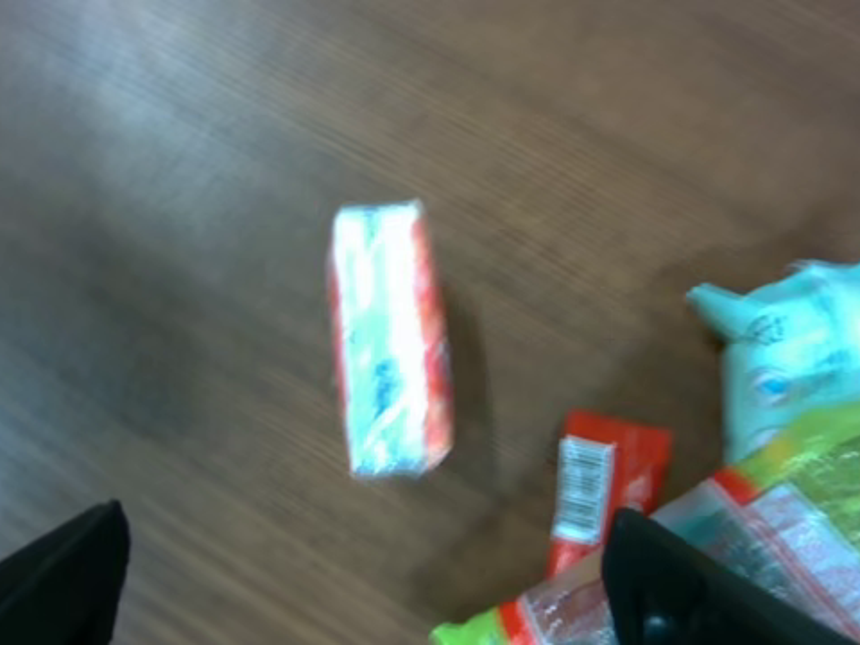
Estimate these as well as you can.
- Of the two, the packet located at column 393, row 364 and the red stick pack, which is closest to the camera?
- The packet is closer.
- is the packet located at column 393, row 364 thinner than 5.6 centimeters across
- Yes.
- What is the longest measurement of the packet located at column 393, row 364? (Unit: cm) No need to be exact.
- close to 7 centimeters
